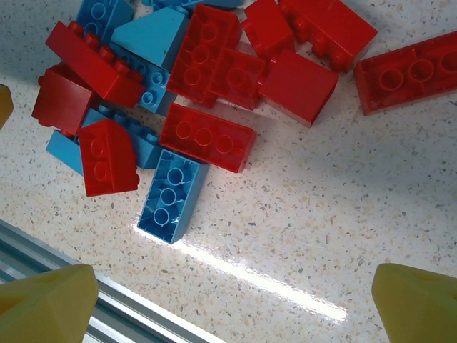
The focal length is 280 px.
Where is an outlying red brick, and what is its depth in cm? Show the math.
Pixel: (410, 71)
Endpoints: (403, 47), (417, 100)
Span in pixels = sqrt((417 - 403)**2 + (100 - 47)**2) = 55 px
Actual span ~ 3.2 cm
Depth = focal length * actual span / span in pixels = 280 * 3.2 / 55 = 16.3 cm
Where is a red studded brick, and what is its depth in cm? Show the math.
Pixel: (207, 136)
Endpoints: (200, 160), (214, 115)
Span in pixels = sqrt((214 - 200)**2 + (160 - 115)**2) = 47 px
Actual span ~ 3.3 cm
Depth = focal length * actual span / span in pixels = 280 * 3.3 / 47 = 19.7 cm
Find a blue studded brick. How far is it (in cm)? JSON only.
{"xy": [170, 196], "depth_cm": 21.1}
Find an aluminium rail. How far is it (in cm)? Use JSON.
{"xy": [106, 307], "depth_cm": 25.8}
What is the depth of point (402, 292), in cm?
7.8
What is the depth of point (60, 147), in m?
0.219
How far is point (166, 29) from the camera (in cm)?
19.2
